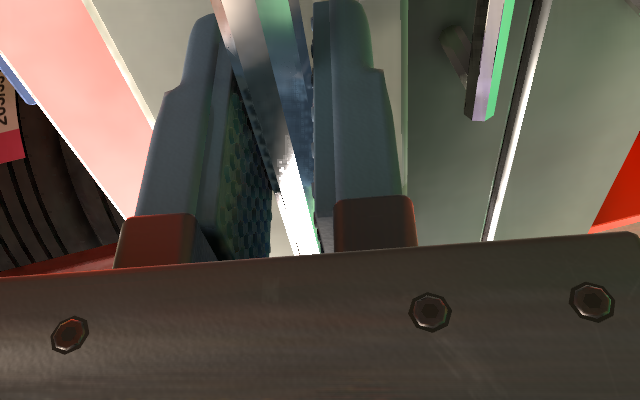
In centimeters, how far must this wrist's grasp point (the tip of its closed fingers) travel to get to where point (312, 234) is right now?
3.8

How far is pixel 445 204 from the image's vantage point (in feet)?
1.225

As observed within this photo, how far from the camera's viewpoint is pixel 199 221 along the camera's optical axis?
0.084m

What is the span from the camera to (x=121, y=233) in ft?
0.270

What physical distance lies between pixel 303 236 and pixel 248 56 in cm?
5.7

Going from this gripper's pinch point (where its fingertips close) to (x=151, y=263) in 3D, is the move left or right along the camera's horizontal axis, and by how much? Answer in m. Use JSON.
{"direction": "left", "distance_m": 0.017}

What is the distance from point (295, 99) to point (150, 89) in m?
0.062

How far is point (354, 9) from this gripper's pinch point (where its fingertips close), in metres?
0.025

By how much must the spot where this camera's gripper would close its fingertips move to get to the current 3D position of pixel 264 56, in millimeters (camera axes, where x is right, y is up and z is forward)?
(-3, -5, -37)

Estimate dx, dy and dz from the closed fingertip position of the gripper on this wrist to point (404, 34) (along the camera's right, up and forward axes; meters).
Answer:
(0.030, 0.016, 0.024)

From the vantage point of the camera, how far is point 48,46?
9.26 inches

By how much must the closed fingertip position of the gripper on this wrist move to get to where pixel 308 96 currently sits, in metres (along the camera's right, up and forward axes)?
(0.004, -0.010, -0.025)

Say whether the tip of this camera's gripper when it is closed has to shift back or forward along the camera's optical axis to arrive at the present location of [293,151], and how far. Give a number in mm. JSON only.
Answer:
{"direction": "back", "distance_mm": 18}

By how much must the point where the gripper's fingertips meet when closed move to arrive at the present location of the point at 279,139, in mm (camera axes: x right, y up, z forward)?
(-1, -17, -20)

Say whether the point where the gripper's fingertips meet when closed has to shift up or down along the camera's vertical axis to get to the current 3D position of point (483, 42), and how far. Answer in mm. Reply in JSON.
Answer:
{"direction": "up", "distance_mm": 30}

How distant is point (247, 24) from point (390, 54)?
7.6 cm

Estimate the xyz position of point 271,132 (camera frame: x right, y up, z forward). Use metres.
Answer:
(-0.009, 0.013, 0.107)

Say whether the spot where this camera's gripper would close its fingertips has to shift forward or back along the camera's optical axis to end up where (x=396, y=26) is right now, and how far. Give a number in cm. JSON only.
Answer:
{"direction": "forward", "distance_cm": 1.9}

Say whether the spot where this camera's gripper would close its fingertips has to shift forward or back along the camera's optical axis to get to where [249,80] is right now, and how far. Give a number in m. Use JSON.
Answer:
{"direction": "back", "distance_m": 0.032}

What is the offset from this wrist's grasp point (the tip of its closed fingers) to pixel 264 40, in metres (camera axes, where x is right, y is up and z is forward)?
(-0.002, -0.003, -0.040)
